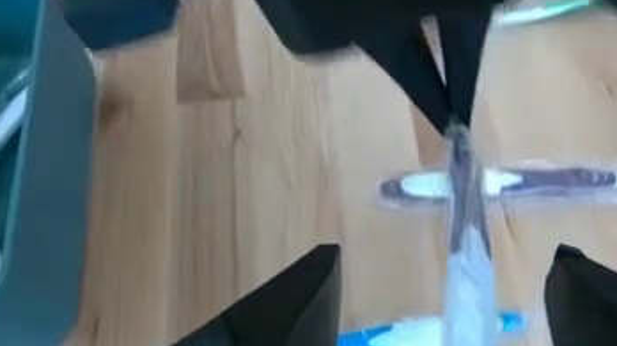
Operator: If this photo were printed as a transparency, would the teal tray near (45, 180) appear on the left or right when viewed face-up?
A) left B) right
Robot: A
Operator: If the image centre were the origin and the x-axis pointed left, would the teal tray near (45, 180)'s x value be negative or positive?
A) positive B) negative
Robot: A
